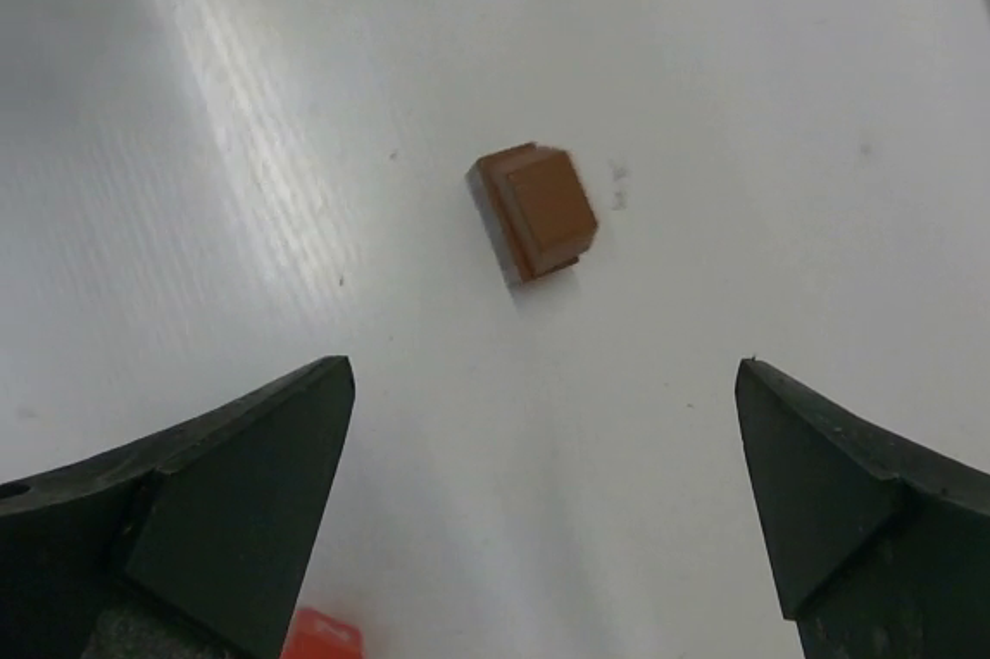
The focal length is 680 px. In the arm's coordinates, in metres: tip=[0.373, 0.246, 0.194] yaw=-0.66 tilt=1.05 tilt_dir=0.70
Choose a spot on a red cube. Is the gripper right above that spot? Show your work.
Red cube: at (323, 651)
Going straight down, the gripper lands at: (427, 378)
Gap right in the image: about -0.041 m
Gap up in the image: about -0.105 m
Image right, in the arm's axes = (cos(yaw), sin(yaw)) = (cos(-0.66), sin(-0.66)) = (0.790, -0.613)
Image up, in the arm's axes = (-sin(yaw), cos(yaw)) = (0.613, 0.790)
Move = gap right * image right + gap up * image up = -0.041 * (0.790, -0.613) + (-0.105) * (0.613, 0.790) = (-0.097, -0.058) m
New position = tip + move = (0.373, 0.246) + (-0.097, -0.058) = (0.276, 0.188) m
Length of the move = sqrt((-0.097)^2 + (-0.058)^2) = 0.113 m
Lined up (within 0.02 m)? 0.113 >= 0.02, so no
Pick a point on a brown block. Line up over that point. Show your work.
Brown block: at (538, 214)
Going straight down, the gripper lands at: (427, 378)
Gap right in the image: about 0.036 m
Gap up in the image: about 0.067 m
Image right, in the arm's axes = (cos(yaw), sin(yaw)) = (cos(-0.66), sin(-0.66)) = (0.790, -0.613)
Image up, in the arm's axes = (-sin(yaw), cos(yaw)) = (0.613, 0.790)
Move = gap right * image right + gap up * image up = 0.036 * (0.790, -0.613) + 0.067 * (0.613, 0.790) = (0.070, 0.031) m
New position = tip + move = (0.373, 0.246) + (0.070, 0.031) = (0.443, 0.277) m
Length of the move = sqrt(0.070^2 + 0.031^2) = 0.077 m
Lined up before the move (within 0.02 m)? 0.077 >= 0.02, so no
